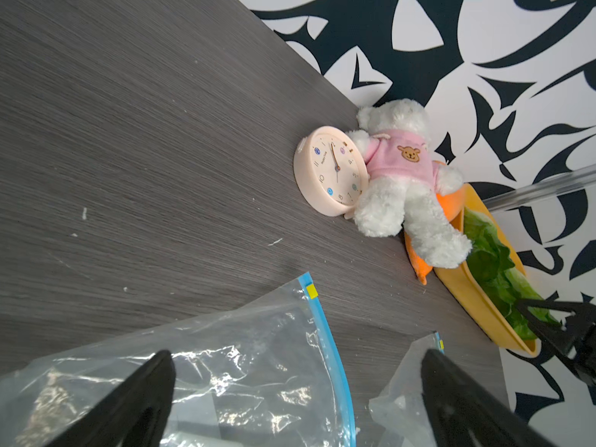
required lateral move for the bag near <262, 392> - left
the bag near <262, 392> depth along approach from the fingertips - 9.5 cm
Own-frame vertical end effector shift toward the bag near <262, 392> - down
